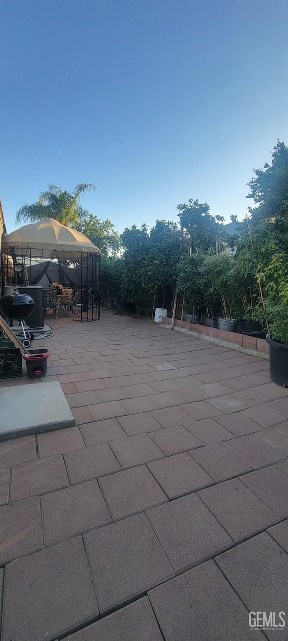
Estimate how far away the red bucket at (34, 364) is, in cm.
283.6
